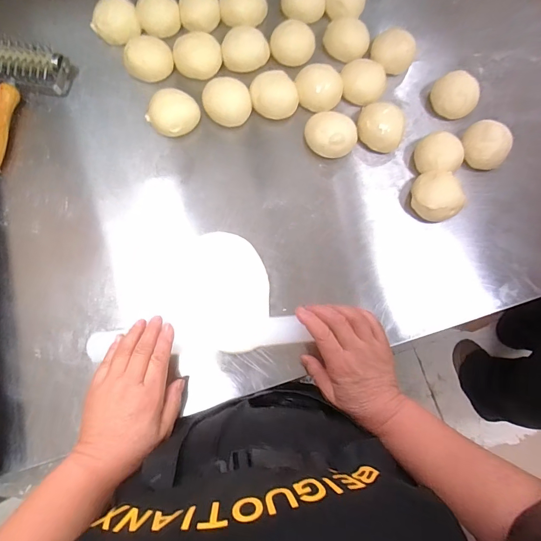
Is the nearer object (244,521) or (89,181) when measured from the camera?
(244,521)

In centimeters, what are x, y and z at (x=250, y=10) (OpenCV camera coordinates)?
(-3.0, -38.9, 55.1)

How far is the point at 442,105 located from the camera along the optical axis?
0.524 m

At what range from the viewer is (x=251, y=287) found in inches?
18.01

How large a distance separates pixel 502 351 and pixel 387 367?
4.008ft

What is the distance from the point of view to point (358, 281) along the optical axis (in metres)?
0.463

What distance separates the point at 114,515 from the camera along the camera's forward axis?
0.220 metres

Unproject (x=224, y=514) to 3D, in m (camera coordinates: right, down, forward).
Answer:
(-0.025, 0.134, 0.203)

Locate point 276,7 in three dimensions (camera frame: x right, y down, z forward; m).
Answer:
(0.010, -0.413, 0.580)

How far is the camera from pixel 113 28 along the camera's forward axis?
0.525m

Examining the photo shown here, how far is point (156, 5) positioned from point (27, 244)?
1.243 ft

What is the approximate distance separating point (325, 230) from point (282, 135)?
0.516ft

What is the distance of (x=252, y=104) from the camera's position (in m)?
0.514

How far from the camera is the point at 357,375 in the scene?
0.383m

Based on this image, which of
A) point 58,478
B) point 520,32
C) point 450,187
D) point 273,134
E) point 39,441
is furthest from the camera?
point 520,32

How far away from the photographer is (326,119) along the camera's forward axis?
0.486m

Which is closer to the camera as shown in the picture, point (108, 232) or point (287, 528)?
point (287, 528)

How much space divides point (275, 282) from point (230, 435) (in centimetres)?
19.4

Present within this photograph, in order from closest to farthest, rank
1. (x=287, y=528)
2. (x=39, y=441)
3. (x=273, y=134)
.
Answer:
(x=287, y=528), (x=39, y=441), (x=273, y=134)

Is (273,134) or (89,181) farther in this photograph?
(273,134)

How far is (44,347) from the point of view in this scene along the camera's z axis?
42.2cm

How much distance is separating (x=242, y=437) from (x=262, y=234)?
0.818 ft

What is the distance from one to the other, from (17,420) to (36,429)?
26 mm
